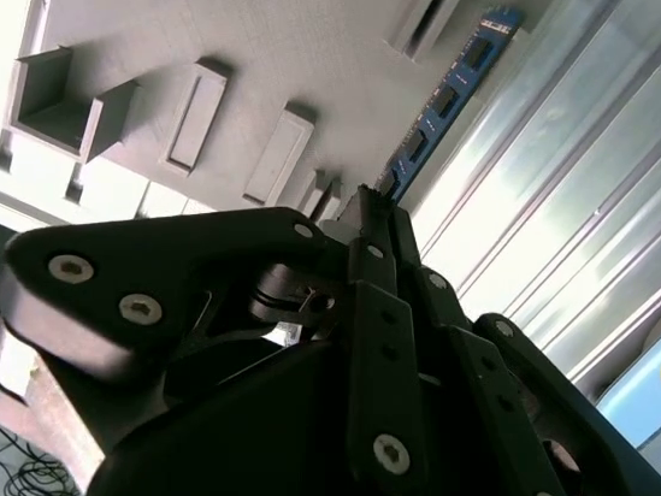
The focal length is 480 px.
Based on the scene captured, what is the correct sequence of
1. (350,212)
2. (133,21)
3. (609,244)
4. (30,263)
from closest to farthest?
(30,263), (350,212), (133,21), (609,244)

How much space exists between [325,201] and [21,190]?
0.594ft

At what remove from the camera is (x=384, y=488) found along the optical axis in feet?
0.195

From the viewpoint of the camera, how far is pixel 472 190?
27.6cm

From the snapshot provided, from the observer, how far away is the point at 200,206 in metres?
0.280

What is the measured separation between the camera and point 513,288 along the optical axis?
309 millimetres

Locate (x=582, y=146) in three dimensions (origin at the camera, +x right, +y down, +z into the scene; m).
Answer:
(0.140, -0.057, 0.261)

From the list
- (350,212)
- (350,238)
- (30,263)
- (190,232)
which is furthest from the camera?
(350,212)

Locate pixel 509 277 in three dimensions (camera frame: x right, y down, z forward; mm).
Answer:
(116, 19, 305)

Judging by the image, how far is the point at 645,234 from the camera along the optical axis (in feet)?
0.945

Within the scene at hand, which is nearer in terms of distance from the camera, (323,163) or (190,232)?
(190,232)

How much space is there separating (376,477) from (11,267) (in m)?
0.059

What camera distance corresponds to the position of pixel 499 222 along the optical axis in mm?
285

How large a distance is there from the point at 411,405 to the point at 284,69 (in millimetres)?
203

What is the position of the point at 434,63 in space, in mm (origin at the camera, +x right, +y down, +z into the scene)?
(52, -92, 237)

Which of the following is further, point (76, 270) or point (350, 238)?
point (350, 238)

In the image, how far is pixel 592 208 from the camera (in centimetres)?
28.0

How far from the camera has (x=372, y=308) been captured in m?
0.094

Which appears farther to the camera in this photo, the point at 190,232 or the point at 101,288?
the point at 190,232

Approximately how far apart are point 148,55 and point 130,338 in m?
0.211

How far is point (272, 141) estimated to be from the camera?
0.249m

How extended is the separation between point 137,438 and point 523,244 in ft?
0.904

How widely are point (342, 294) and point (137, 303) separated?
1.75 inches
